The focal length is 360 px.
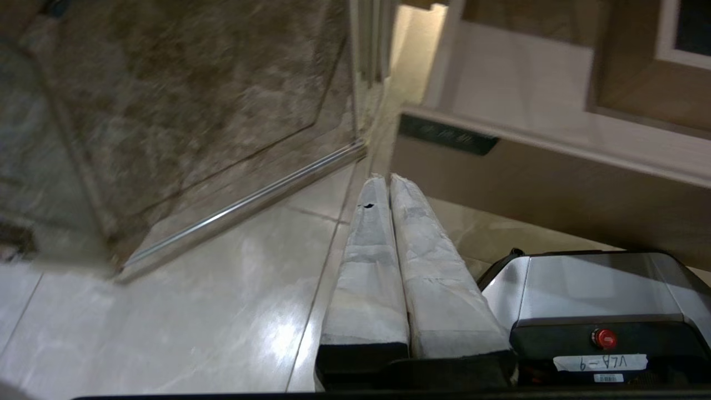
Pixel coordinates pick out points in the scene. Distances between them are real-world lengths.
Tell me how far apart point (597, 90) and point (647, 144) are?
0.367ft

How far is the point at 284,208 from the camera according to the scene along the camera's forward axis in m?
0.821

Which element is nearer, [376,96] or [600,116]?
[600,116]

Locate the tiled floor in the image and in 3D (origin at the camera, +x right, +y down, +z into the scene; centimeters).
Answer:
(194, 322), at (-33.8, 24.3, 75.4)

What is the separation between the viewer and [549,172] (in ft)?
1.270

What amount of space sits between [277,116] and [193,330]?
0.502 meters

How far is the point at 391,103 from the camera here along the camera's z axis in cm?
88.8

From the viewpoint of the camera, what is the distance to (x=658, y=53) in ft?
1.519

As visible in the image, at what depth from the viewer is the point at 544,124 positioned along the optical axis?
0.574m

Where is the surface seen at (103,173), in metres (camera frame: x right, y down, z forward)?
(-0.581, -0.074, 0.829)

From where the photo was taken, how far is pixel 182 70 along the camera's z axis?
35.48 inches

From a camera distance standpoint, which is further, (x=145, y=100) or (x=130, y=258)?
(x=145, y=100)

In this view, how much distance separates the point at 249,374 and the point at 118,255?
14.75 inches

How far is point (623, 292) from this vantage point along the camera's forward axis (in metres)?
0.521

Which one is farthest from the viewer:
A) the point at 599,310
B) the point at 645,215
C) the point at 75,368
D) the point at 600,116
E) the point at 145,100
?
the point at 145,100

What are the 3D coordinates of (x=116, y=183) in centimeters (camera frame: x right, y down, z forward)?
(-54.6, -4.9, 82.1)

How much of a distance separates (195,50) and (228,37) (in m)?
0.087

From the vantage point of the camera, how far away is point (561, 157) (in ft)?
1.156
